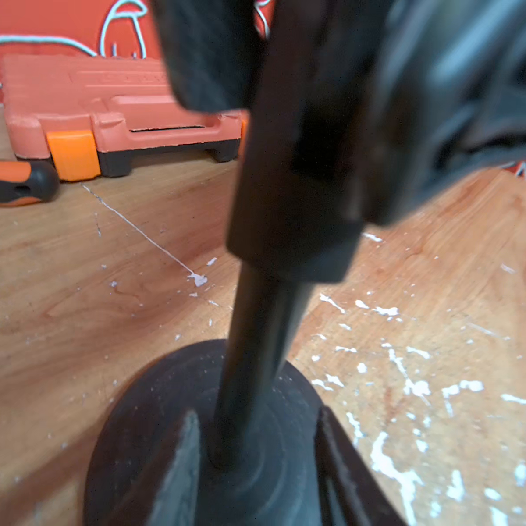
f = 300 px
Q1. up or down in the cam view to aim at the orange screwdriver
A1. up

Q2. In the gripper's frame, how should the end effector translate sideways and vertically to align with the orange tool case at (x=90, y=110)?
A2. left by 0.146m and up by 0.077m

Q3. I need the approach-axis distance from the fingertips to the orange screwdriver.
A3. ~0.159m

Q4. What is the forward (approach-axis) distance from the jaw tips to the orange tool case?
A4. ~0.225m

